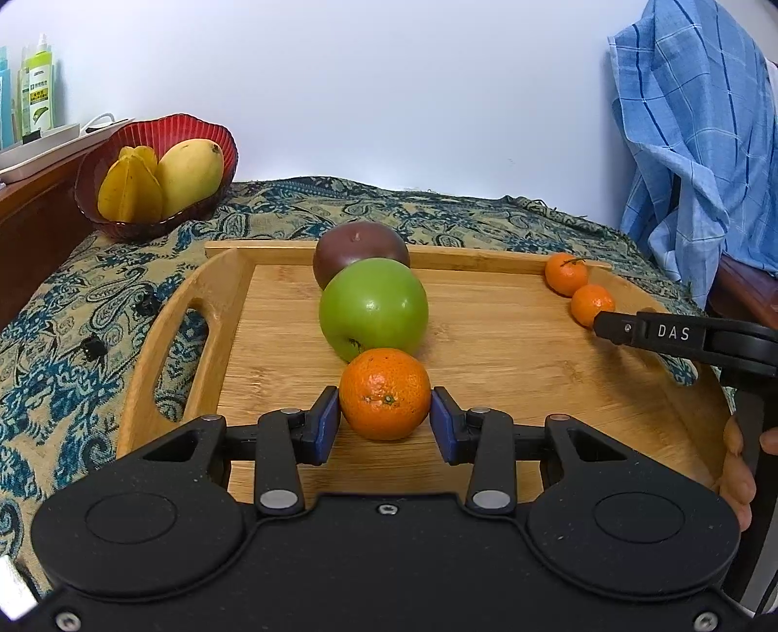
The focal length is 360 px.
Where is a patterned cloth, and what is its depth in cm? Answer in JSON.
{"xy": [85, 404], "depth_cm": 15.4}
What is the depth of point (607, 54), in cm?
47.7
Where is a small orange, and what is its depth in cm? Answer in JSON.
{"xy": [384, 385], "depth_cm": 13.9}
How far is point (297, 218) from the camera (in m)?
0.371
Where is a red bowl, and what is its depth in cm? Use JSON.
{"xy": [166, 132], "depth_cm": 40.2}
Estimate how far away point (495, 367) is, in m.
0.213
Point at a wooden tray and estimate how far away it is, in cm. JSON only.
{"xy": [503, 343], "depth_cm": 23.2}
